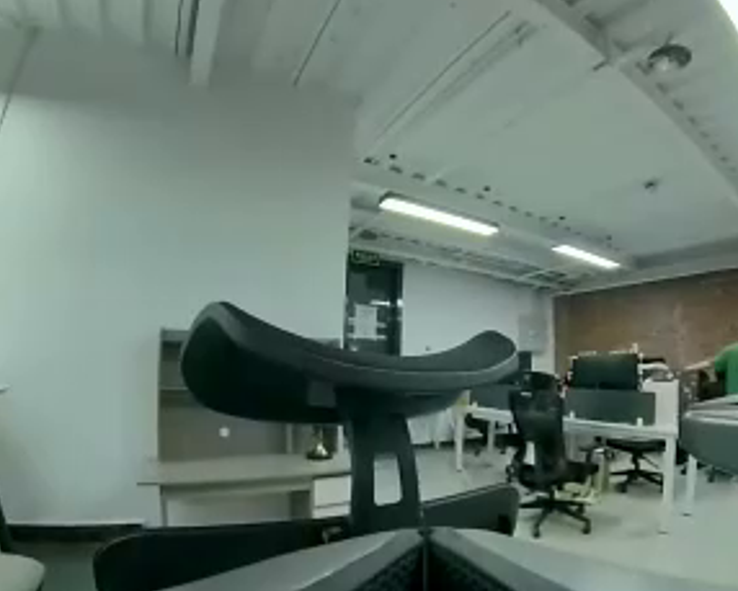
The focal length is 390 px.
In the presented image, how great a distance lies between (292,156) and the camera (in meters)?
2.27

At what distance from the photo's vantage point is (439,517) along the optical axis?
0.40 metres

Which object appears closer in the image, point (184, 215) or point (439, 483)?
point (184, 215)

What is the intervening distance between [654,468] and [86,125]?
5.34 meters

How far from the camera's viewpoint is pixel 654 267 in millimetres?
4709

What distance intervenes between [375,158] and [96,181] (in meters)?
2.12

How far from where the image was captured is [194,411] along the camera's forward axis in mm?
1790

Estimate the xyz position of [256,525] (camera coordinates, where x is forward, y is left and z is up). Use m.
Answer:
(0.319, 0.109, -0.208)

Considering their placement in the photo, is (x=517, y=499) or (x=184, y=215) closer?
(x=517, y=499)

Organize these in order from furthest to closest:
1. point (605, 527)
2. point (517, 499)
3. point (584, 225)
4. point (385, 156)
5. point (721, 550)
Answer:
point (584, 225), point (385, 156), point (605, 527), point (721, 550), point (517, 499)

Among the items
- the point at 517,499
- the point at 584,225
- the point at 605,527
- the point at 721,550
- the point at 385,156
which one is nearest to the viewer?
the point at 517,499

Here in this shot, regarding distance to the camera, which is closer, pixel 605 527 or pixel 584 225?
pixel 605 527

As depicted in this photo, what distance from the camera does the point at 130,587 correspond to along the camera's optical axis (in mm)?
274

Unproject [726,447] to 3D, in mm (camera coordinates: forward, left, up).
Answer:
(113, -148, -60)

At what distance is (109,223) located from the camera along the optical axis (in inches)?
70.28

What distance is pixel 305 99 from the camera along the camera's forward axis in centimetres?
236.9

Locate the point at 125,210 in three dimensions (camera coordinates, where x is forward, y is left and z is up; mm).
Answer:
(1826, 1216, 442)

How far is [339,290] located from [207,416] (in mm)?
991

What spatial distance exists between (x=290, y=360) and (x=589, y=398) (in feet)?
10.12

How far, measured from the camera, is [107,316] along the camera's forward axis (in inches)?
67.62

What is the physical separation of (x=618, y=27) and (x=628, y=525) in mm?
3247

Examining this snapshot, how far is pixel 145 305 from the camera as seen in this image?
5.926 ft

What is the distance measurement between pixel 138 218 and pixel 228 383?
73.84 inches
